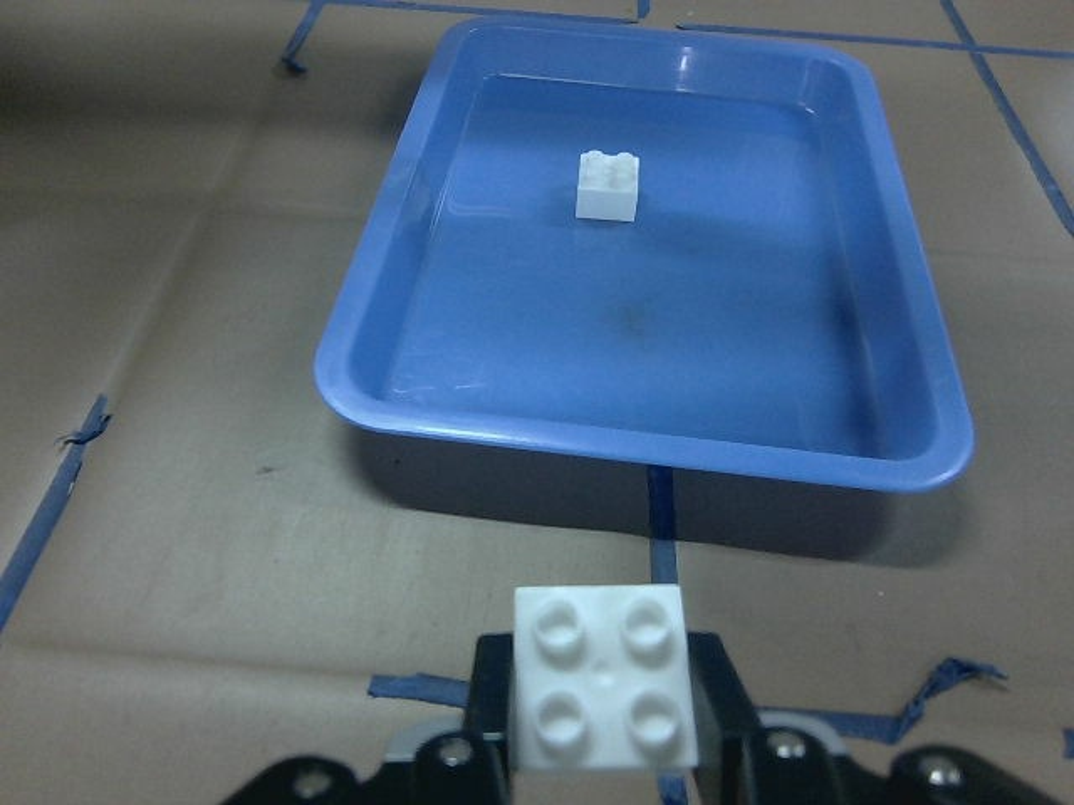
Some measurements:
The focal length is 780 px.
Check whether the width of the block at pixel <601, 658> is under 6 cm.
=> yes
